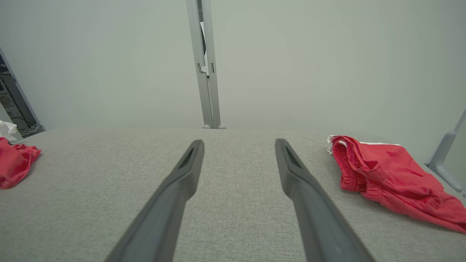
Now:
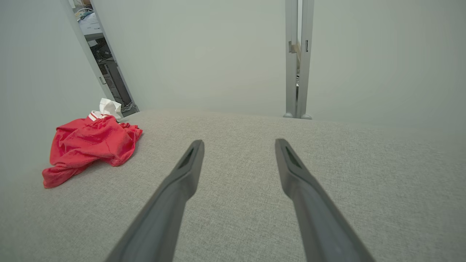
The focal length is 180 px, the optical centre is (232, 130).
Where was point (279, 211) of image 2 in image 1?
hidden
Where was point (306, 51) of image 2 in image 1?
[213, 72]
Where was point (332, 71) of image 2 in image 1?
[234, 88]
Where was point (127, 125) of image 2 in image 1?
[23, 146]
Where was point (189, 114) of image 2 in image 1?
[97, 131]
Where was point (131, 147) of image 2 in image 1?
[26, 167]
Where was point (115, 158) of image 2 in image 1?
[6, 179]
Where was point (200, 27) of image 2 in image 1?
[114, 46]
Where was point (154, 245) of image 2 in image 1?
on the gripper
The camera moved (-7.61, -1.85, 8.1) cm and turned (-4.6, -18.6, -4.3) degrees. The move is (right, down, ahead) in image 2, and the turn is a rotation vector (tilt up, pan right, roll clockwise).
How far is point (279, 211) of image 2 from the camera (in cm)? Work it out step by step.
Match in image 1: hidden, so can't triangulate
Depth by eye ≈ 20.9 cm
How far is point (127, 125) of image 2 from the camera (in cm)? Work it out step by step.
Match in image 1: (23, 146)
Lens distortion: too large to triangulate
Depth by eye ≈ 44.5 cm
